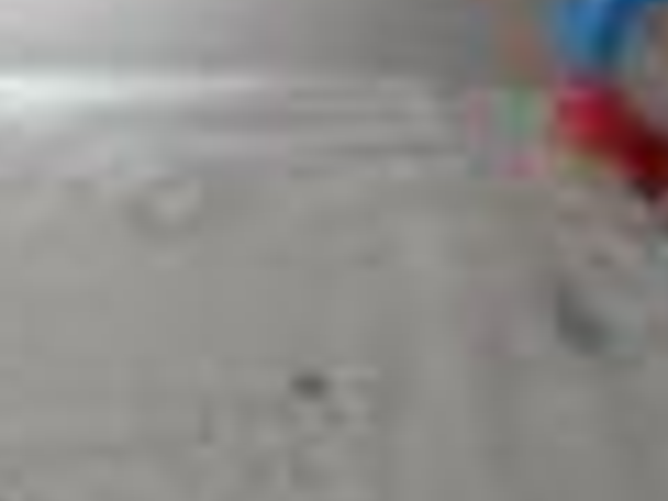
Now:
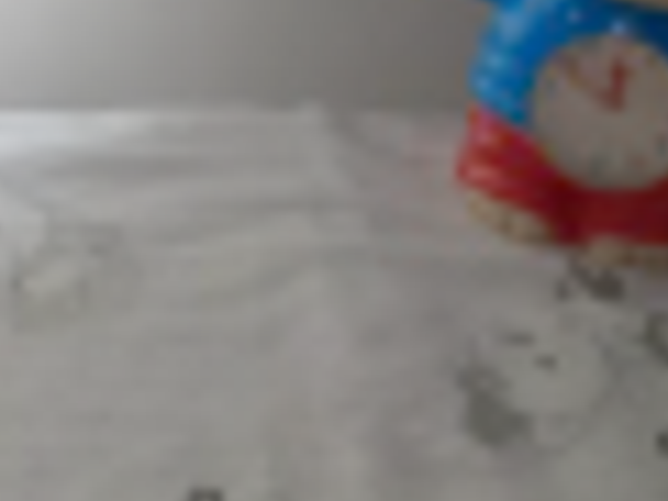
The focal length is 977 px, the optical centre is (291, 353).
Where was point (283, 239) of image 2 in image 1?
[388, 179]
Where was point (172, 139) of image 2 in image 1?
[285, 96]
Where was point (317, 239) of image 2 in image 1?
[419, 180]
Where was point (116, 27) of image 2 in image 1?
[229, 15]
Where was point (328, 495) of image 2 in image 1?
[426, 384]
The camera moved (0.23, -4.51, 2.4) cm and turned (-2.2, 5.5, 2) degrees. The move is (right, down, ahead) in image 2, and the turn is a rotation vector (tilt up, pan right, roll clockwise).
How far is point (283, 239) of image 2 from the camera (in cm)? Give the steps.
In image 1: (388, 179)
Lens distortion: small
Corrected for the turn = (388, 179) rotated by (2.2, -5.5, -2) degrees = (287, 139)
Parallax in y = 139 - 239 = -100 px
Pixels from centre = 139 - 353 = -214 px
Depth = (focal length * move down - pixels from centre * move ahead) / parallax = (977 * (-4.51) - (-214) * 2.4) / (-100) = (-4406.27 - (-513.6)) / (-100) = -3892.67 / (-100) = 38.9 cm
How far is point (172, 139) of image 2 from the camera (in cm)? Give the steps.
In image 1: (285, 96)
Lens distortion: small
Corrected for the turn = (285, 96) rotated by (2.2, -5.5, -2) degrees = (180, 56)
Parallax in y = 56 - 139 = -83 px
Pixels from centre = 56 - 353 = -297 px
Depth = (focal length * move down - pixels from centre * move ahead) / parallax = (977 * (-4.51) - (-297) * 2.4) / (-83) = (-4406.27 - (-712.8)) / (-83) = -3693.47 / (-83) = 44.5 cm
